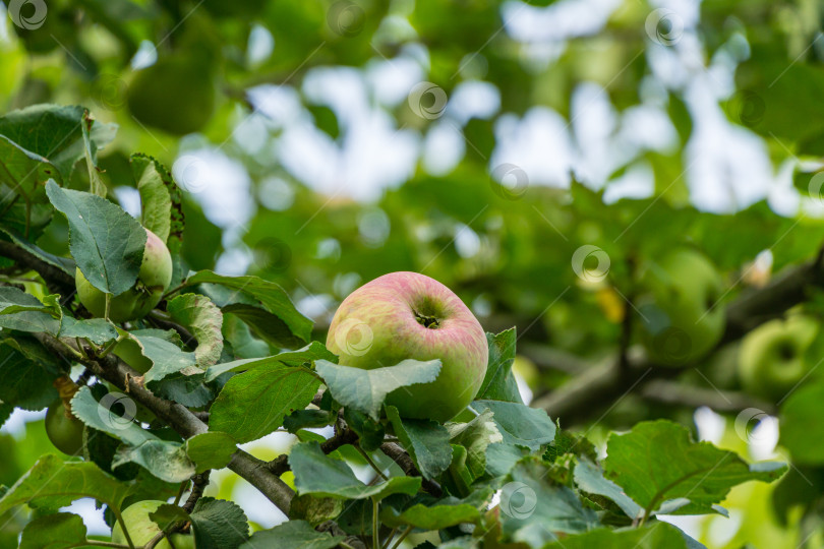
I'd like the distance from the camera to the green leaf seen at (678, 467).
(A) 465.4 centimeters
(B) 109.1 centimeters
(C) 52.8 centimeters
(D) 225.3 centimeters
C
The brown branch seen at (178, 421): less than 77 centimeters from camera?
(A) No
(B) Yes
B
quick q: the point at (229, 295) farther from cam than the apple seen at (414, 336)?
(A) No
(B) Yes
B
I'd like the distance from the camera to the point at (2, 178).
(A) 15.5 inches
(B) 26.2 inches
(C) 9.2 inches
B
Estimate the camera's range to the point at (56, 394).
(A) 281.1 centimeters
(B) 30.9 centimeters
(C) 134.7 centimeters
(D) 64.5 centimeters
D
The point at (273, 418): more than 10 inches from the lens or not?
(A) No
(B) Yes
B
